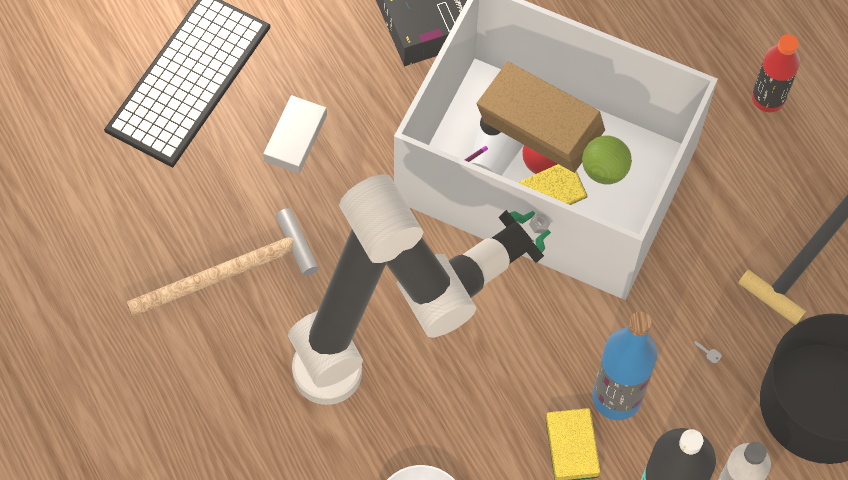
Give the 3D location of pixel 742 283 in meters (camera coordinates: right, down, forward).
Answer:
(0.495, 0.068, 2.972)

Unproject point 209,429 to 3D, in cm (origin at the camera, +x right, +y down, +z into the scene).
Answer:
(-32.3, 28.5, 287.7)

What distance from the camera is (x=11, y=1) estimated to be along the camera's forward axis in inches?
125.43

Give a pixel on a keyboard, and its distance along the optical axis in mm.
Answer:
(187, 79), 3109 mm

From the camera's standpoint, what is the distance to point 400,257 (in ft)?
8.35

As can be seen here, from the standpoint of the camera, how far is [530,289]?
2981 millimetres

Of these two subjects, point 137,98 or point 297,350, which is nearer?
point 297,350

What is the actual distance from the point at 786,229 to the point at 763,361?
0.756ft

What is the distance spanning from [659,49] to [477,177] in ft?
1.66

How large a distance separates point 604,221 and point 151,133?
76.8cm

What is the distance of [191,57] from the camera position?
10.258 feet

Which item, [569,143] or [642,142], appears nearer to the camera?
[569,143]

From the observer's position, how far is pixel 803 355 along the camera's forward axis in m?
2.94

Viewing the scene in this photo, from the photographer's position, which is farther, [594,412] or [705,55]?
[705,55]

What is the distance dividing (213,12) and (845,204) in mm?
1074

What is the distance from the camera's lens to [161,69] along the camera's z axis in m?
3.12

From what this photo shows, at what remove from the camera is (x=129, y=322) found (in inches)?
116.06

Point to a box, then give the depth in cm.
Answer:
[540,116], 288.4 cm

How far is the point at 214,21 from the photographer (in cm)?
315.6
